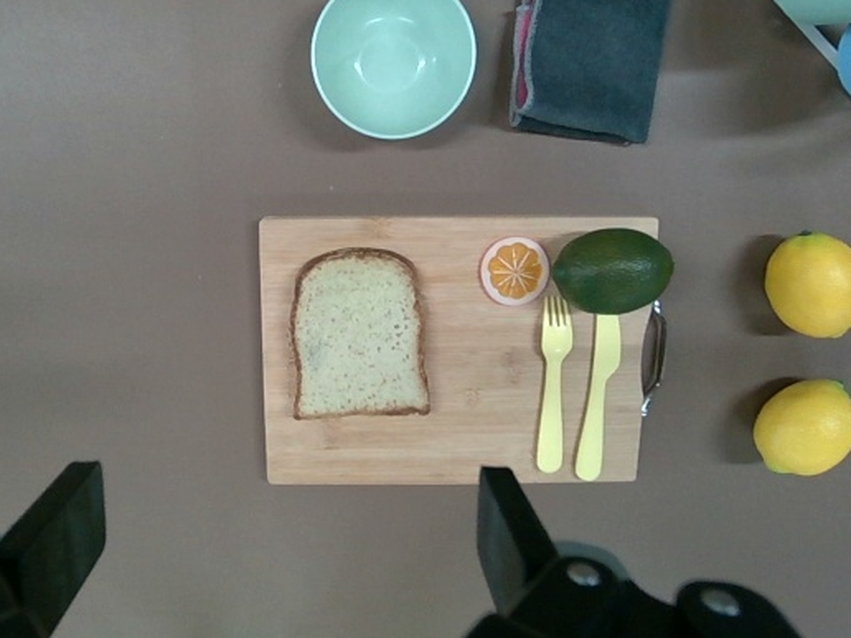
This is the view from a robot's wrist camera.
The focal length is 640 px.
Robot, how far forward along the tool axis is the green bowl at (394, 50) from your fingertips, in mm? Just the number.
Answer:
362
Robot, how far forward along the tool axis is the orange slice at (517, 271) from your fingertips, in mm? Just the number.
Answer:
364
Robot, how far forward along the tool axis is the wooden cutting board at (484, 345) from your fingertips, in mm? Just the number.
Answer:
373
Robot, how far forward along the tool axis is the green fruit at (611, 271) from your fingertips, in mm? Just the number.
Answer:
309
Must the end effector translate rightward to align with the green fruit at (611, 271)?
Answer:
Yes.
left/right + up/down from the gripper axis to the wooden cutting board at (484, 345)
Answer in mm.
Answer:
right by 138, down by 65
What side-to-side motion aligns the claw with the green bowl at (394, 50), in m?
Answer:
right by 0.059
